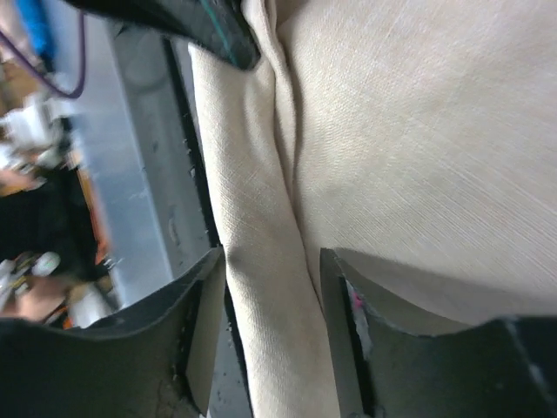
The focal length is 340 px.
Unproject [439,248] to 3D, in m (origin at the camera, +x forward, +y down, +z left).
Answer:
(0.118, 0.013, -0.056)

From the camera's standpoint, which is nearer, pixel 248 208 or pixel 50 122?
pixel 248 208

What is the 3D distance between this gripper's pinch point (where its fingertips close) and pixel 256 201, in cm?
2.9

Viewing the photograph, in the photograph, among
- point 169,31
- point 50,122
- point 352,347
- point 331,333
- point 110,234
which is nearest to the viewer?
point 352,347

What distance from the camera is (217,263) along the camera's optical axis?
4.94 inches

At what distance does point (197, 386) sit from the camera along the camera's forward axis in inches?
3.71

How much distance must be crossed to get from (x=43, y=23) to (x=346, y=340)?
2.362 ft

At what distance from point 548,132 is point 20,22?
75.1cm

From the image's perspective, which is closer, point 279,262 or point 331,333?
point 331,333

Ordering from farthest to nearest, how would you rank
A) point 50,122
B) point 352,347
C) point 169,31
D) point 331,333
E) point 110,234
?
point 50,122 > point 110,234 > point 169,31 > point 331,333 > point 352,347

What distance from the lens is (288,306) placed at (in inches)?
6.46

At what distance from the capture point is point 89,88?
18.07 inches

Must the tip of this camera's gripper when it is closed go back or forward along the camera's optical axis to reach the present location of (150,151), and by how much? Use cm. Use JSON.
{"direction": "forward", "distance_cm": 17.7}

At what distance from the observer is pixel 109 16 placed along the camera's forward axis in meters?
0.14

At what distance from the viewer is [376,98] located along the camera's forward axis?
12.2 centimetres

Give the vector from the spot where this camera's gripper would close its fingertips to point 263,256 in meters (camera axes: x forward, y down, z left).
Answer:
(0.013, 0.001, 0.005)

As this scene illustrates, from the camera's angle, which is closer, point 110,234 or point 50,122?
point 110,234

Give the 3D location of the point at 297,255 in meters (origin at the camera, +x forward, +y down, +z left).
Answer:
(0.170, 0.023, -0.010)

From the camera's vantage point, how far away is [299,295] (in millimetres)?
167

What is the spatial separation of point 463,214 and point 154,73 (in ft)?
0.84

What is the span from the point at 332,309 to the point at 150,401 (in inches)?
2.68

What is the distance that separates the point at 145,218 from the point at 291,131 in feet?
0.96

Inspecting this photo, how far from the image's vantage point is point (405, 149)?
0.12 metres

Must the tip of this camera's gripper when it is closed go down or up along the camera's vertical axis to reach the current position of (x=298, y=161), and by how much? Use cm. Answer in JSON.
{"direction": "up", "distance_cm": 4.4}

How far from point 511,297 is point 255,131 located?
0.389 feet

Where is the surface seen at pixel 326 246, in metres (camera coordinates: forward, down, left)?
(0.164, 0.018, -0.024)

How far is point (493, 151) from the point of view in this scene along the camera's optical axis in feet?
0.32
